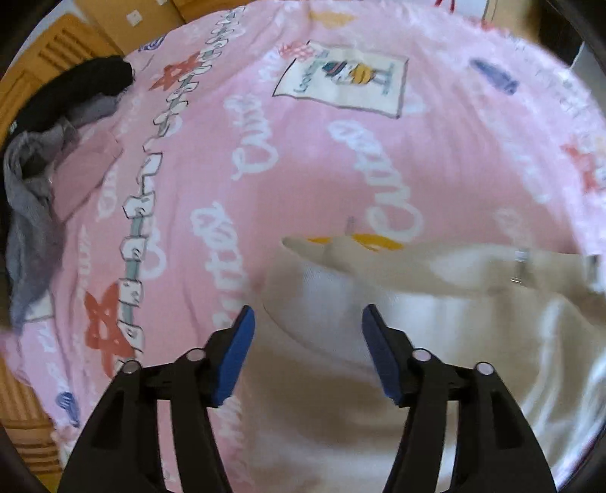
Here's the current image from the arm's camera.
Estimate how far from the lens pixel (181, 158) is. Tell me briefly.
Along the camera's viewing axis, pixel (181, 158) is 285 mm out.
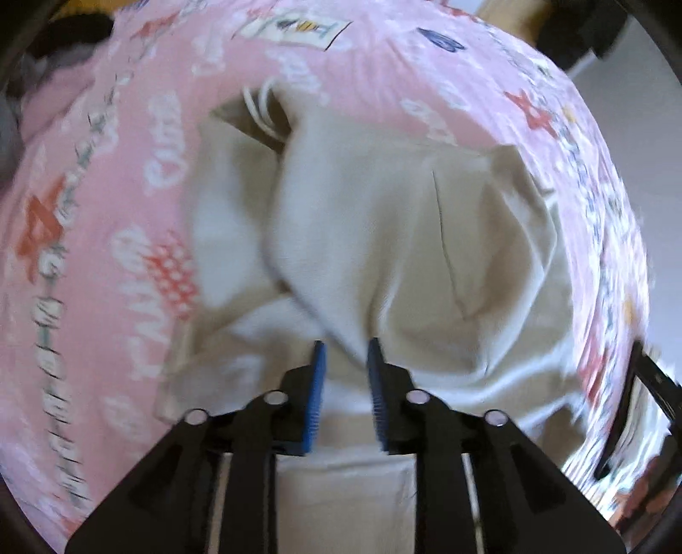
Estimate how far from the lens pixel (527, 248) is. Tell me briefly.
Along the camera's viewing axis, pixel (527, 248) is 220 mm out.
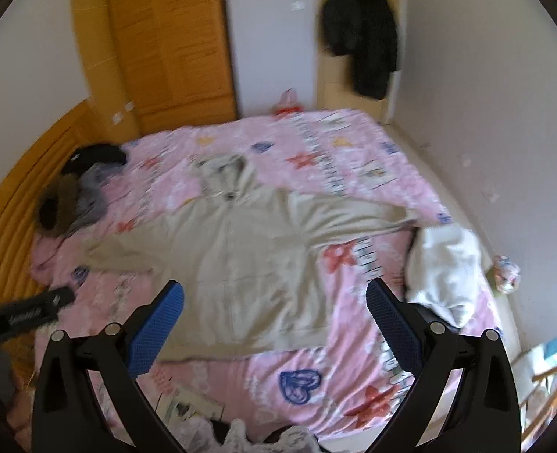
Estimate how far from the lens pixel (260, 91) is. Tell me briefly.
Along the camera's viewing axis, pixel (260, 91) is 2074 mm out.
